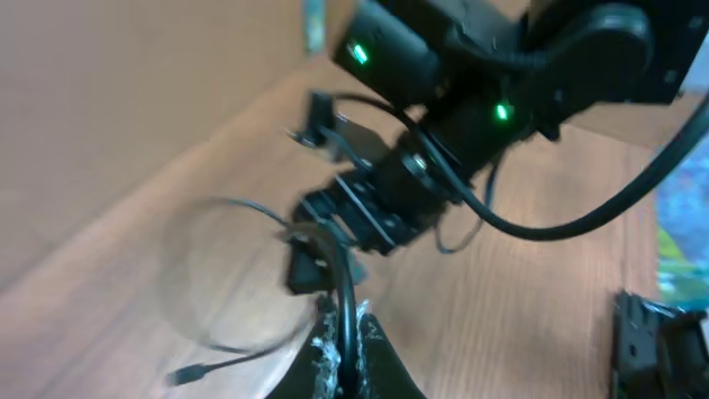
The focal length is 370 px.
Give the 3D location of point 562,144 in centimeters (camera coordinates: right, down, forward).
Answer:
(43.2, -11.5, 75.4)

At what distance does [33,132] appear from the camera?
454 mm

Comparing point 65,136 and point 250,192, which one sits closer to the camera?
point 65,136

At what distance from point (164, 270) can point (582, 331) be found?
0.584 m

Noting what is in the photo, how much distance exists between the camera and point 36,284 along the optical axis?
489 mm

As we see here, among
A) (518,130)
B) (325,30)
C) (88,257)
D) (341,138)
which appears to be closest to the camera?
(518,130)

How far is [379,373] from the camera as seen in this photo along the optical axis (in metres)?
0.062

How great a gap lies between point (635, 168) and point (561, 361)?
0.477 m

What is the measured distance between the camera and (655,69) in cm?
16.1

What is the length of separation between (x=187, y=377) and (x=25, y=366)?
0.617 feet

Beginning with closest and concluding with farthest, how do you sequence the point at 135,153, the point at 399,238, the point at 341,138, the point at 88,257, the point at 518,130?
the point at 518,130 → the point at 399,238 → the point at 341,138 → the point at 88,257 → the point at 135,153

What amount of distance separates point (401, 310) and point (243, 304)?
213 millimetres

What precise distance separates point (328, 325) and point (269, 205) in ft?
1.766

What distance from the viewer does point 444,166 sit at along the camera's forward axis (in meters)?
0.228

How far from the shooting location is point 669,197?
2.726ft

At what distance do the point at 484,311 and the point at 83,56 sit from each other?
63.3 centimetres

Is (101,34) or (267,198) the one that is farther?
(267,198)

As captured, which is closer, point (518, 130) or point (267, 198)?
point (518, 130)

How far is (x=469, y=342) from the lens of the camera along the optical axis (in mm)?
471

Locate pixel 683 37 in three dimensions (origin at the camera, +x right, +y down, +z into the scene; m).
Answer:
(0.137, -0.067, 0.151)

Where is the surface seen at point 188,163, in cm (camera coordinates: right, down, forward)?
(-30.0, -6.5, 65.7)

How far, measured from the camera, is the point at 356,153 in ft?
0.893

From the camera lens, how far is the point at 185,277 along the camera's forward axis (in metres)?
0.510
